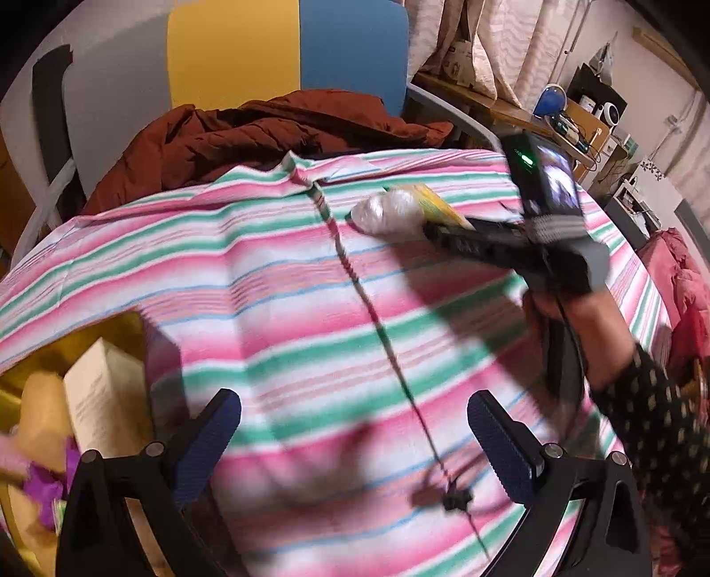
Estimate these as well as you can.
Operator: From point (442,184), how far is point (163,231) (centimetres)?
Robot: 35.2cm
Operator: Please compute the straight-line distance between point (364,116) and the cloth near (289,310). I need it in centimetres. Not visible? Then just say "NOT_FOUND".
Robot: 40.1cm
